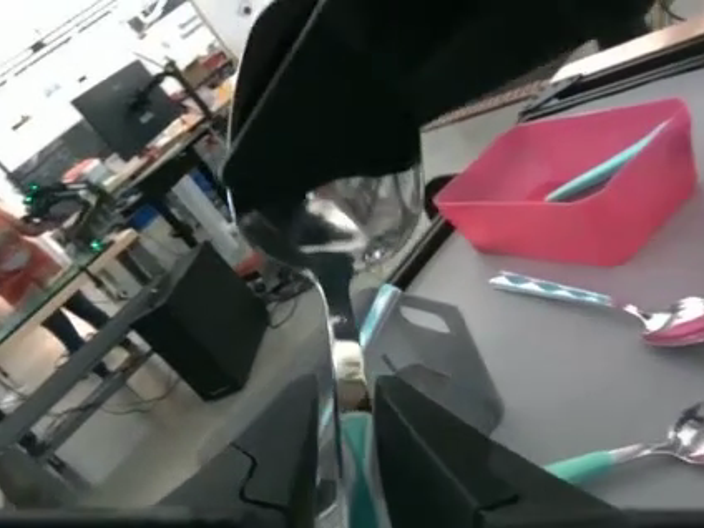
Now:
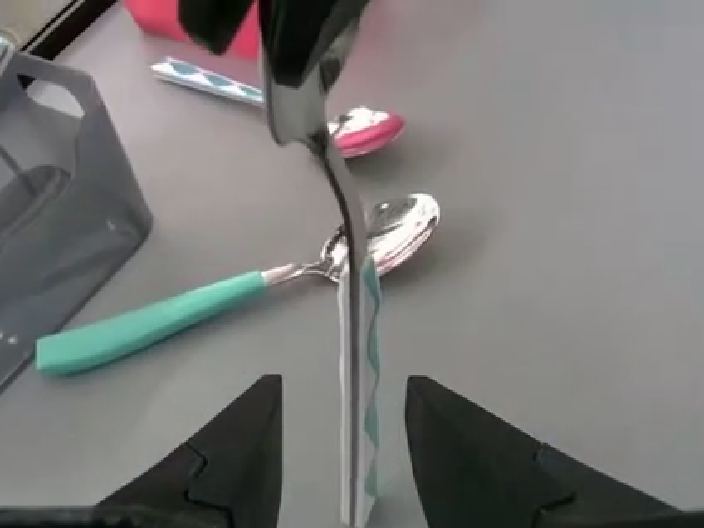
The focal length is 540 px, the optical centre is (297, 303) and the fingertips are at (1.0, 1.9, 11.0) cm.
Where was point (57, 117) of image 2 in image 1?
[425, 331]
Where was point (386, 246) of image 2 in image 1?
out of view
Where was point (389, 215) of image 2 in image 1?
out of view
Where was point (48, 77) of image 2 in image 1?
[421, 306]
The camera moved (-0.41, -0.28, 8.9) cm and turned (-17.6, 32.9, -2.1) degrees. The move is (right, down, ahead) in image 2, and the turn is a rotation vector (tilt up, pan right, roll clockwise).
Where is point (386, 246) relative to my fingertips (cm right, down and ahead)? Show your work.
Same point in image 1: out of view, so can't triangulate
Estimated depth ≈ 23.5 cm
Right of the camera = (x - centre x) * depth / focal length = (386 - 297) * 23.5 / 540 = 3.9 cm
Down from the camera = (y - centre y) * depth / focal length = (246 - 303) * 23.5 / 540 = -2.5 cm
From the fingertips = (right, down, depth) - fingertips = (3.9, -2.5, 23.5) - (1.0, 1.9, 11.0) = (2.9, -4.4, 12.5) cm
Would closing now pinch that exact spot? no
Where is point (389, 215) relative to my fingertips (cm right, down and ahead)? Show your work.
Same point in image 1: out of view, so can't triangulate
Estimated depth ≈ 24.1 cm
Right of the camera = (x - centre x) * depth / focal length = (389 - 297) * 24.1 / 540 = 4.1 cm
Down from the camera = (y - centre y) * depth / focal length = (215 - 303) * 24.1 / 540 = -3.9 cm
From the fingertips = (right, down, depth) - fingertips = (4.1, -3.9, 24.1) - (1.0, 1.9, 11.0) = (3.1, -5.8, 13.1) cm
Would closing now pinch that exact spot? no
